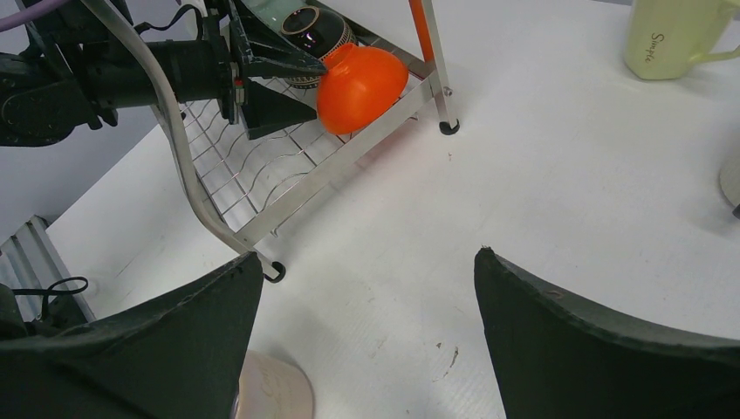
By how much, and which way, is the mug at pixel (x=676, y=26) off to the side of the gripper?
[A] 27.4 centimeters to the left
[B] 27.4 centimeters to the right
[B]
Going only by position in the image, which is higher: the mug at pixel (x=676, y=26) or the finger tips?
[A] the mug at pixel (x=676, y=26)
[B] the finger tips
[A]
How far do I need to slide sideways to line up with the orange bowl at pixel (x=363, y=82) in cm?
0.6 centimeters to the left
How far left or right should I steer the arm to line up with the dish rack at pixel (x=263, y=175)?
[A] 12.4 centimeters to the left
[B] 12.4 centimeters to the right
[A]
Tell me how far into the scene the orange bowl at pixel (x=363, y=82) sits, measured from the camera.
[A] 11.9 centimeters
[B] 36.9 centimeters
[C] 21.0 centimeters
[B]
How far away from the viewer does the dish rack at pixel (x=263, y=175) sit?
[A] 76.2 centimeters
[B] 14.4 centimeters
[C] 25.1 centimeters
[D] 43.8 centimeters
[D]
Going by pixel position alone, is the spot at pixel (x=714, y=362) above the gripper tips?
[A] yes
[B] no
[B]
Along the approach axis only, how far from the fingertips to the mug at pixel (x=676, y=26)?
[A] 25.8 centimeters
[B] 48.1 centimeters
[A]
